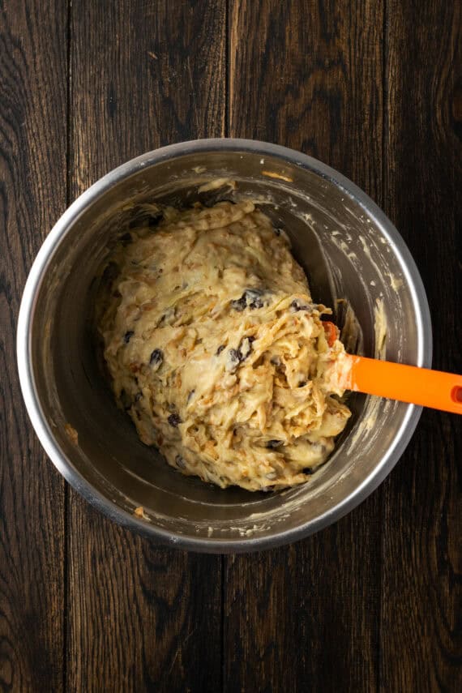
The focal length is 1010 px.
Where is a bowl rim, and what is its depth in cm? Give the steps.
Position in the image: (29, 316)
Opposite edges: (172, 543), (256, 141)
Span in pixels = sqrt((256 - 172)^2 + (543 - 141)^2) = 411 px
Real span ≈ 21.9 cm
Distance from the camera = focal length * real span / span in pixels = 1010 * 21.9 / 411 = 53.8 cm
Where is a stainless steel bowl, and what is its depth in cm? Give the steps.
Position in the image: (114, 434)
Opposite edges: (75, 486), (364, 194)
Span in pixels = sqrt((364 - 75)^2 + (486 - 194)^2) = 411 px
Real span ≈ 23.2 cm
Distance from the camera = focal length * real span / span in pixels = 1010 * 23.2 / 411 = 57.0 cm
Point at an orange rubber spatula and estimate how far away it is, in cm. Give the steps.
Position in the image: (405, 383)
Opposite edges: (349, 371), (461, 395)
Span in pixels = sqrt((461 - 349)^2 + (395 - 371)^2) = 115 px
Real span ≈ 6.2 cm
Distance from the camera = focal length * real span / span in pixels = 1010 * 6.2 / 115 = 54.5 cm
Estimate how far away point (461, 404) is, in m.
0.53
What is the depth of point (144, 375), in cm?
59.5
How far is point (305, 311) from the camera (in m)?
0.58
